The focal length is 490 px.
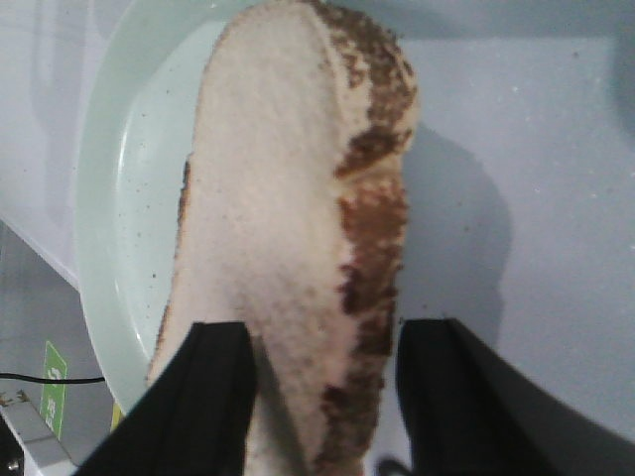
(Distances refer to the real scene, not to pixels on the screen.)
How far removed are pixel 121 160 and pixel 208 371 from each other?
0.572 ft

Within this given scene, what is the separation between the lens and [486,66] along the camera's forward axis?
12.9cm

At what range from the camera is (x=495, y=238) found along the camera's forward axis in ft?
0.417

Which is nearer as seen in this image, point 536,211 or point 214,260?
point 536,211

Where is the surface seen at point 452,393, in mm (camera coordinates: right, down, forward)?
(26, 31, 91)

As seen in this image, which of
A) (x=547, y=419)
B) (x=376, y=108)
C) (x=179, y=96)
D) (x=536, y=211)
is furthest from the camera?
(x=179, y=96)

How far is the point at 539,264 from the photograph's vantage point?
120 millimetres

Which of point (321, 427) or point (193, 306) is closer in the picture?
point (321, 427)

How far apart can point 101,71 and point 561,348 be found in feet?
0.700

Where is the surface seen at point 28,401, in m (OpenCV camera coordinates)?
(-0.258, 0.158, 0.445)

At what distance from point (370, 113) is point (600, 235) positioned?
0.060 metres

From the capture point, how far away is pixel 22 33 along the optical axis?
357mm

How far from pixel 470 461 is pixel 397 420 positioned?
7.1cm

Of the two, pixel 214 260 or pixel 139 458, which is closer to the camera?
pixel 139 458

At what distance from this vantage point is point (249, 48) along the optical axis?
133 mm

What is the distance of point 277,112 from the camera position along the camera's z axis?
0.121 m

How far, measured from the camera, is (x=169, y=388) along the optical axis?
98mm

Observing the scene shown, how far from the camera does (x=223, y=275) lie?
0.143 m

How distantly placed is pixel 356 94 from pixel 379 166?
0.050 feet

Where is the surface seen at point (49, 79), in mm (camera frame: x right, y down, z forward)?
(-176, -97, 326)

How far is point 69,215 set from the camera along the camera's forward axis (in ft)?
1.011

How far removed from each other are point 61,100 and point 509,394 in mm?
320

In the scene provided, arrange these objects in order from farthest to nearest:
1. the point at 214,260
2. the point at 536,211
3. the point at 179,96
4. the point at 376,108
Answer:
the point at 179,96
the point at 214,260
the point at 536,211
the point at 376,108
